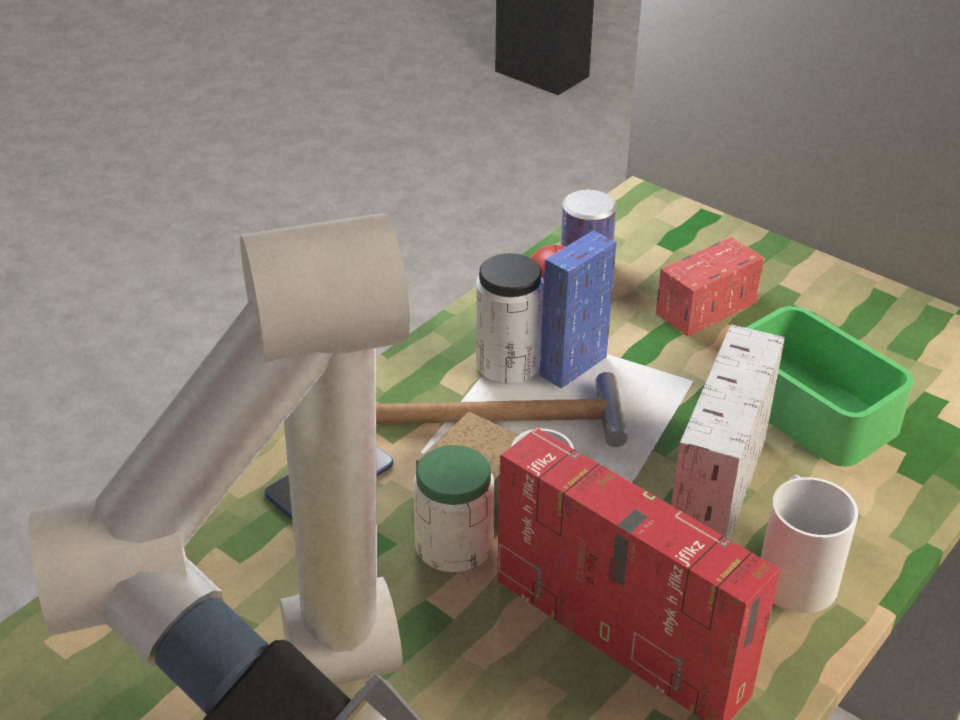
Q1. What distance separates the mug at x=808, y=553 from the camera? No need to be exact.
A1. Around 1.3 meters.

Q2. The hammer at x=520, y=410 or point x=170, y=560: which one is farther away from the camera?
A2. The more distant is the hammer at x=520, y=410.

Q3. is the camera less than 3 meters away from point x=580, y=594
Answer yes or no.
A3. yes

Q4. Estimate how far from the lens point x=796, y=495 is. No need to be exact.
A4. The depth is 1.4 meters.

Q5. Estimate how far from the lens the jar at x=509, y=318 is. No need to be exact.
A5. It's roughly 1.6 meters from the lens.

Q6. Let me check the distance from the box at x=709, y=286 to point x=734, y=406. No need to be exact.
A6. 0.4 meters

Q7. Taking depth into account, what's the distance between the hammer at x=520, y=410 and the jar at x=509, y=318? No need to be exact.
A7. That's roughly 0.1 meters.

